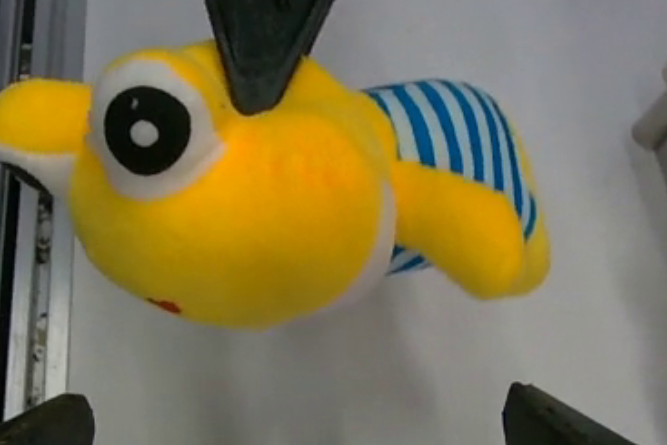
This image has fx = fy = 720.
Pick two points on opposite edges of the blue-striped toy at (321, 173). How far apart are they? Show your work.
Physical span ≈ 15.9 cm
Edge pixels: (69, 206), (520, 148)
Span in pixels = √((520 - 69)² + (206 - 148)²) = 455 px
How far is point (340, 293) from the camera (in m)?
0.223
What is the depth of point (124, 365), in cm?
37.1
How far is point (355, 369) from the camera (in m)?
0.393
